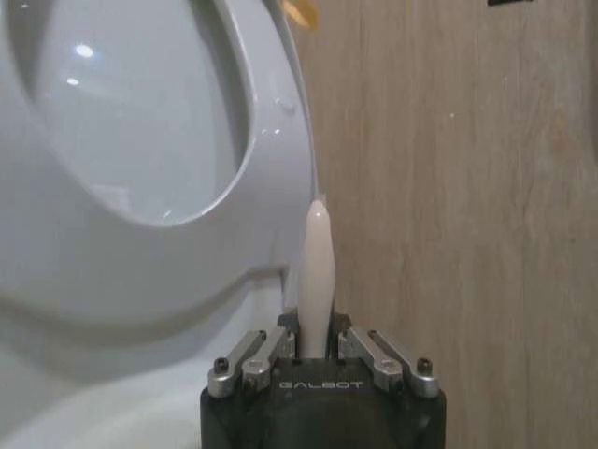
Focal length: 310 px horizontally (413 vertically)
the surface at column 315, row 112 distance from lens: 30 in
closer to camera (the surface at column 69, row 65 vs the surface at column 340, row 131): The surface at column 69, row 65
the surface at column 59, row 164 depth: 8 in
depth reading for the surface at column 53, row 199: 8 in
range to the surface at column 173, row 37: 13 in
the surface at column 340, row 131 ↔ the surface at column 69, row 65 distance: 21 in
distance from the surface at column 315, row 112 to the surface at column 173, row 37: 18 in
